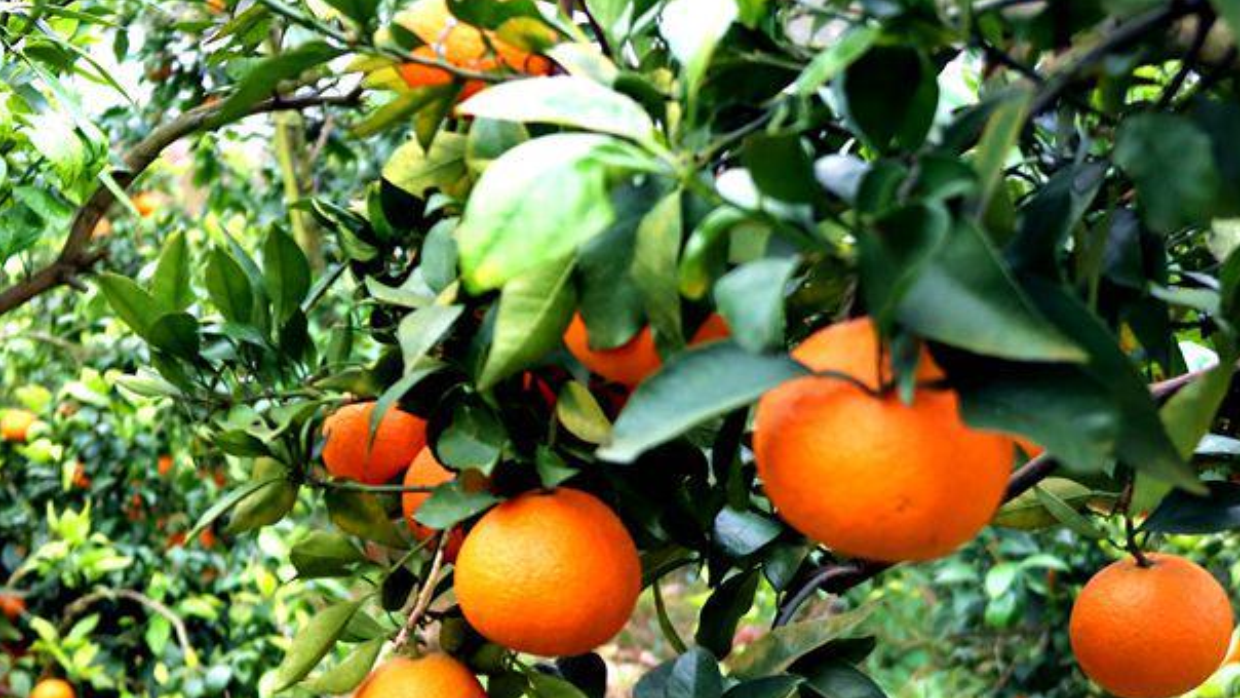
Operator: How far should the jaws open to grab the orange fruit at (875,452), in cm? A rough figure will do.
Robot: The breadth of the orange fruit at (875,452) is about 9 centimetres.
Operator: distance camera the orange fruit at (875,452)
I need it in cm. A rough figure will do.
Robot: The range from the camera to the orange fruit at (875,452) is 92 centimetres.
